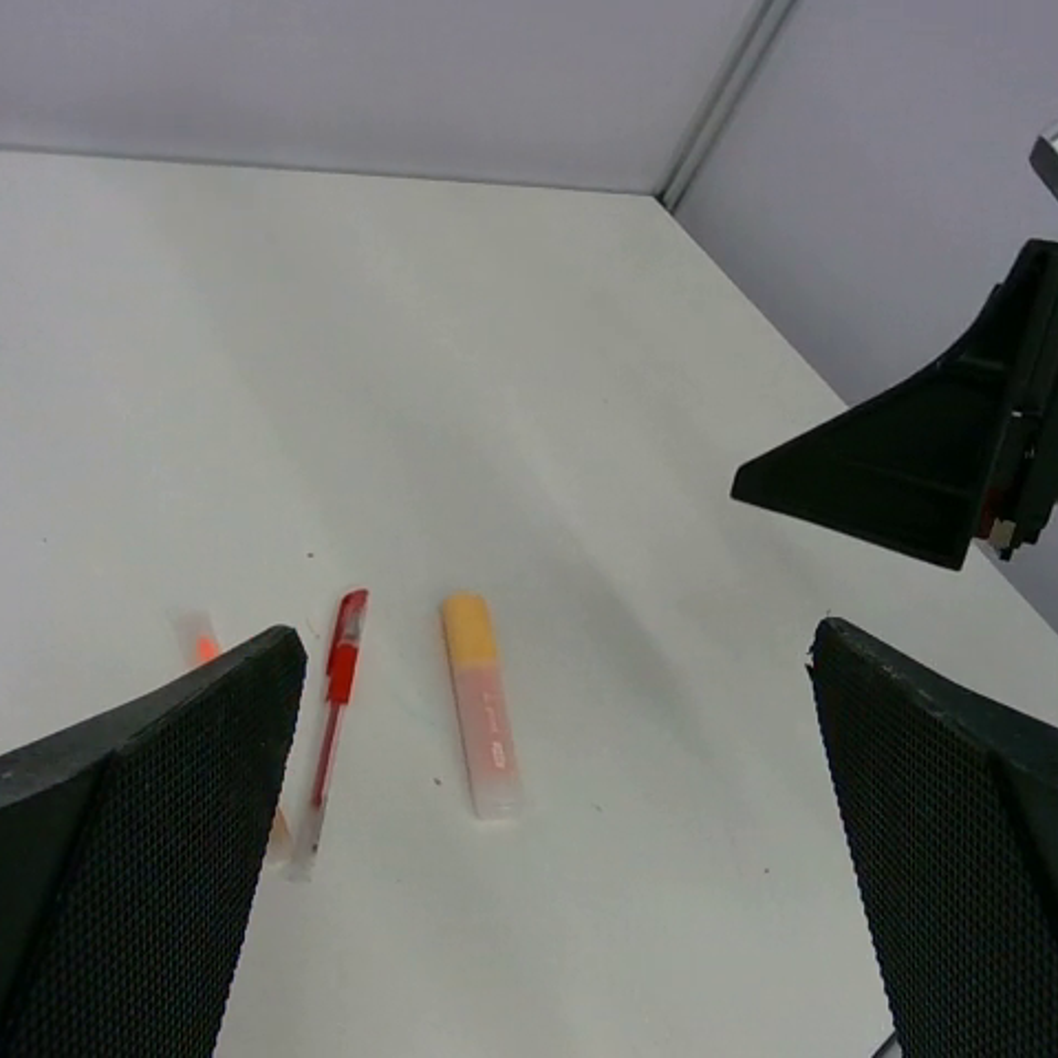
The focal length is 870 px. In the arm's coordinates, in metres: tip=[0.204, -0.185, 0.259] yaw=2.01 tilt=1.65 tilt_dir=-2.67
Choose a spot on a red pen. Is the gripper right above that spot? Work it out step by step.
Red pen: at (344, 644)
Going straight down, the gripper lands at: (285, 1026)
Error right in the image ≈ -0.008 m (as if seen from straight overhead; perspective puts the point's pixel right of the landing spot)
Error up in the image ≈ 0.164 m
Image right, in the arm's axes = (cos(yaw), sin(yaw)) = (cos(2.01), sin(2.01)) = (-0.425, 0.905)
Image up, in the arm's axes = (-sin(yaw), cos(yaw)) = (-0.905, -0.425)
Move = error right * image right + error up * image up = -0.008 * (-0.425, 0.905) + 0.164 * (-0.905, -0.425) = (-0.145, -0.077) m
New position = tip + move = (0.204, -0.185) + (-0.145, -0.077) = (0.059, -0.262) m
Distance to move = sqrt((-0.145)^2 + (-0.077)^2) = 0.164 m
Lined up (within 0.02 m)? 0.164 >= 0.02, so no
